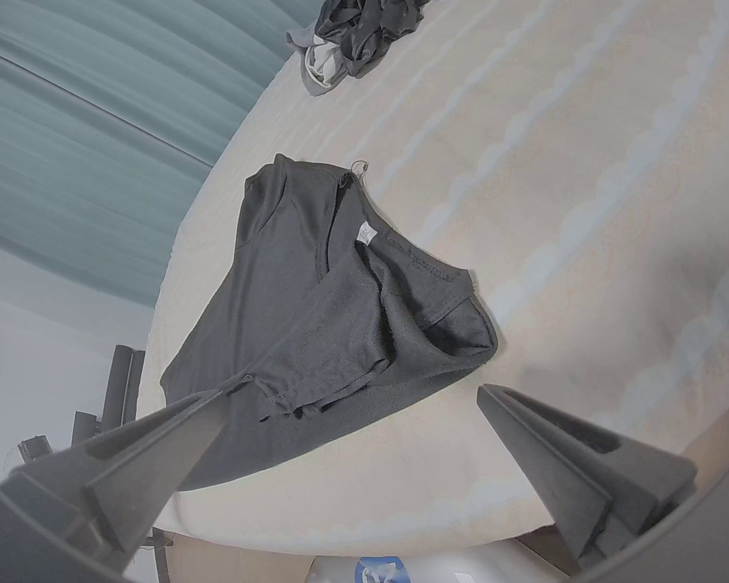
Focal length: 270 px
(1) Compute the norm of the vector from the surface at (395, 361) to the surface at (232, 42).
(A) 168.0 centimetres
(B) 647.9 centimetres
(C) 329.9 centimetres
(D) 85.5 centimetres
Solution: (A)
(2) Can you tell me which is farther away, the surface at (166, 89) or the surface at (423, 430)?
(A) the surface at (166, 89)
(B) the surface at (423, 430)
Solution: (A)
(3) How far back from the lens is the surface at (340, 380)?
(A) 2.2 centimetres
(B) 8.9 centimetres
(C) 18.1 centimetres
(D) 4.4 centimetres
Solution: (C)
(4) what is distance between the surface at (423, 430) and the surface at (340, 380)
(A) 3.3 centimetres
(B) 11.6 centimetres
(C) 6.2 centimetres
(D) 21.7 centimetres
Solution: (C)
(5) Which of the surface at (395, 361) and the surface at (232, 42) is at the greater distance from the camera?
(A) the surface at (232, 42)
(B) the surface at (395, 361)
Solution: (A)
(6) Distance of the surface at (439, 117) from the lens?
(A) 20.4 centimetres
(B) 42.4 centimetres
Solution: (A)
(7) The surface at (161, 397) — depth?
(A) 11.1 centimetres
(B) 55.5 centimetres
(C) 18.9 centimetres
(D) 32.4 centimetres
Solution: (B)
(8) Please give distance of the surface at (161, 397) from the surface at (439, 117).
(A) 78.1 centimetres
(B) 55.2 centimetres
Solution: (A)
